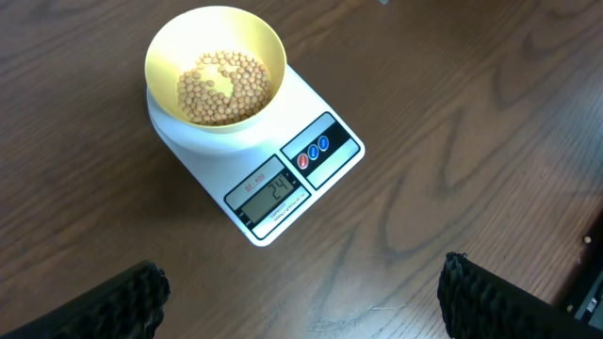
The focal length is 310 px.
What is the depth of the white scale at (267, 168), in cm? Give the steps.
True size ≈ 15.0 cm
Opposite edges: (196, 178), (303, 82)
Size in the image = √((303 - 196)² + (178 - 82)²) = 144 px
Distance from the camera = focal length · true size / size in the image = 310 · 15.0 / 144 = 32.3 cm
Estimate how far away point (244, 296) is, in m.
0.288
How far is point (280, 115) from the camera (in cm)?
31.6
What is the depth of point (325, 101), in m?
0.352
